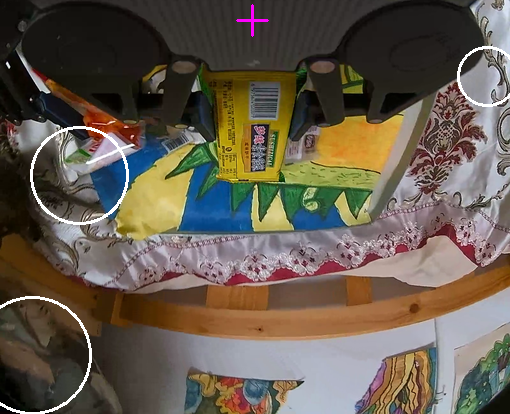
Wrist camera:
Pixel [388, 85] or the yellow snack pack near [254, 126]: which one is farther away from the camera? the yellow snack pack near [254, 126]
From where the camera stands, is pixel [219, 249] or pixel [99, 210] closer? pixel [99, 210]
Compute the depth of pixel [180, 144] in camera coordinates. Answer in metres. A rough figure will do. approx. 0.24 m
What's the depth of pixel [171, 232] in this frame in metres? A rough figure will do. approx. 0.30 m
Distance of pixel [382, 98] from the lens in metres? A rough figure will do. approx. 0.07 m
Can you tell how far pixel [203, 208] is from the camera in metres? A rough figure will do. approx. 0.30 m
